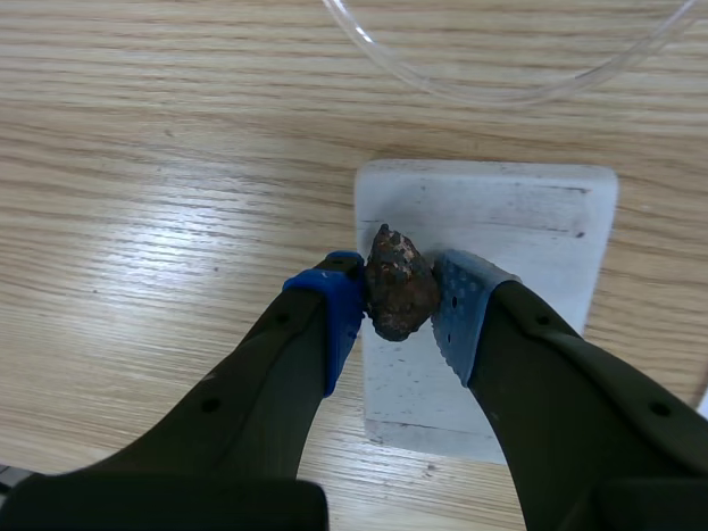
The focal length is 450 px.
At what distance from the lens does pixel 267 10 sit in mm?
107

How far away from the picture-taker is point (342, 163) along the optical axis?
12.0cm

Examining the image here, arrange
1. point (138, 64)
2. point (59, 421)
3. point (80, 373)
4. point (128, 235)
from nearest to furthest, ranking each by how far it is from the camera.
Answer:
point (138, 64) < point (128, 235) < point (80, 373) < point (59, 421)

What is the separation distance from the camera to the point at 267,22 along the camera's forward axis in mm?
108

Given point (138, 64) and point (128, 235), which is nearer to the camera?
point (138, 64)

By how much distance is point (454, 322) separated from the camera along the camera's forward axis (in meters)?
0.124

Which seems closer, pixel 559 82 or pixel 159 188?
pixel 559 82

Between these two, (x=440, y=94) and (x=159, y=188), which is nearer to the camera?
(x=440, y=94)

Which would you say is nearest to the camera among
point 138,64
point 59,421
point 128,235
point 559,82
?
point 559,82

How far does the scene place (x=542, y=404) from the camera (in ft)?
0.299

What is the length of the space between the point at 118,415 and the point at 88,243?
9.1 cm

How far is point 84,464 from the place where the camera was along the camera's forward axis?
0.234 m

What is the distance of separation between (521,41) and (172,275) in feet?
0.413

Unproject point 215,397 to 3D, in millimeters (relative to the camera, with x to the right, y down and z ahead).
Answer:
(-24, 23, 78)

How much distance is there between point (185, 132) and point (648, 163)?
11.9 cm

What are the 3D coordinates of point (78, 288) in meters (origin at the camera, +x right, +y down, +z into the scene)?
(-0.103, 0.009, 0.168)

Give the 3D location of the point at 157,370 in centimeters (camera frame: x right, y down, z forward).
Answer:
(-8.0, 4.3, 18.1)

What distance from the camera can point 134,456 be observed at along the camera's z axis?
0.066 m

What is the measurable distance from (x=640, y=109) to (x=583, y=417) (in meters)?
0.069

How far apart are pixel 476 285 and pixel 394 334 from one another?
1.23 inches

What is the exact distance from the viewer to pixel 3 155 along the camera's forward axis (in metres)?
0.146

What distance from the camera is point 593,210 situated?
99mm

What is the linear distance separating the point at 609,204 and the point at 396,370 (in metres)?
0.072
